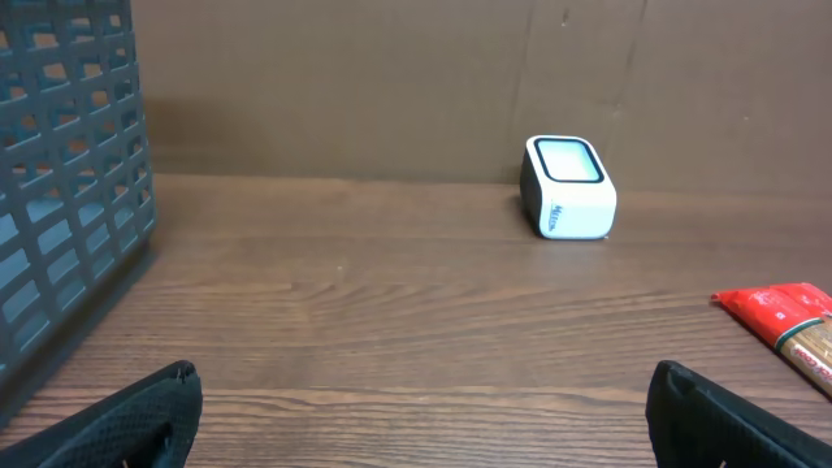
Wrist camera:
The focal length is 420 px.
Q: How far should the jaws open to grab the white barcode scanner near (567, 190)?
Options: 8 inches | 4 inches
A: 4 inches
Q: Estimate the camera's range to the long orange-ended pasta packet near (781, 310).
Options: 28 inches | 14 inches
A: 14 inches
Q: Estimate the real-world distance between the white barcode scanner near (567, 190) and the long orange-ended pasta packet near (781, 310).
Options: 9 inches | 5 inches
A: 9 inches
